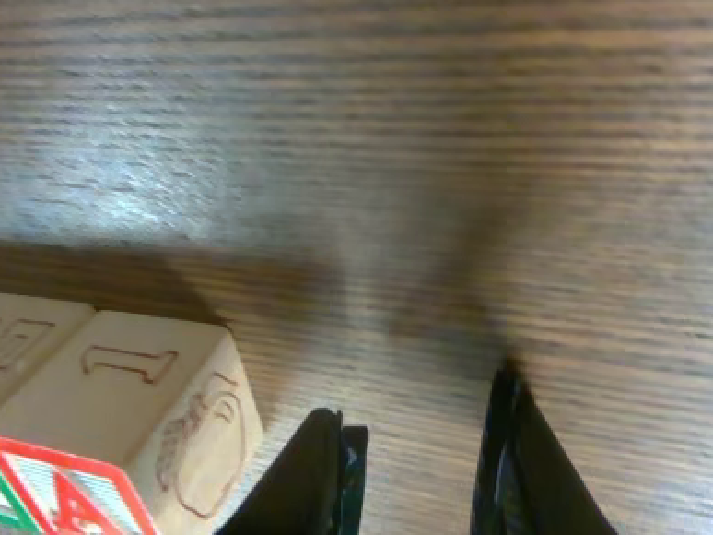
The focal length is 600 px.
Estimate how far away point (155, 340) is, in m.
0.107
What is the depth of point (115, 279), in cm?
11.2
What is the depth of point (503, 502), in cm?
7.4
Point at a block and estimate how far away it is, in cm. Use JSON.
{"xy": [120, 439], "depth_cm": 9.0}
